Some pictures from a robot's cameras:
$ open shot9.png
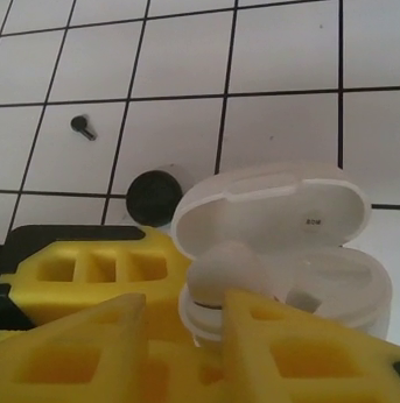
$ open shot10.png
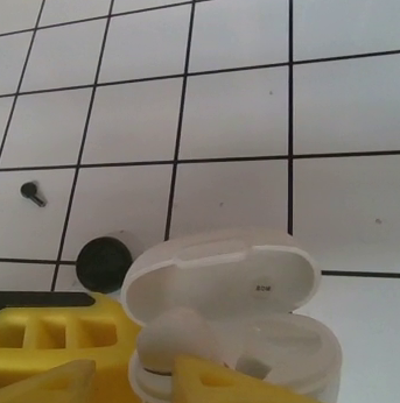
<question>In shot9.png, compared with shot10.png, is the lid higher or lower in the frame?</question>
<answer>higher</answer>
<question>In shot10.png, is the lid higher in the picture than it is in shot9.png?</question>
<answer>no</answer>
